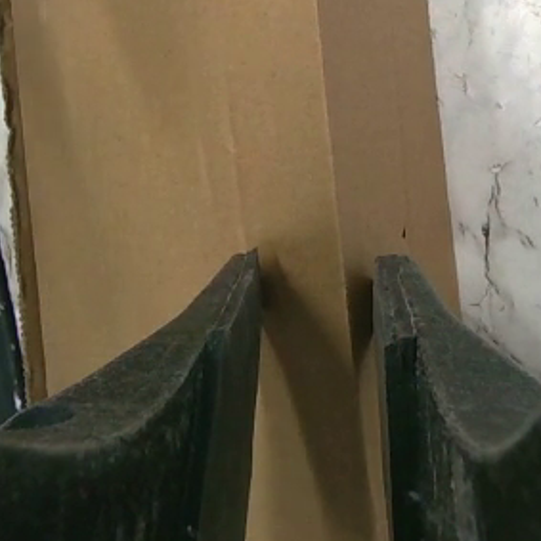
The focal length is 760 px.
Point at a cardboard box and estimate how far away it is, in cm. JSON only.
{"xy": [213, 4], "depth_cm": 15.3}
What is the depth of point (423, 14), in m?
0.180
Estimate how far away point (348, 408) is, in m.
0.139
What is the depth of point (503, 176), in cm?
17.6
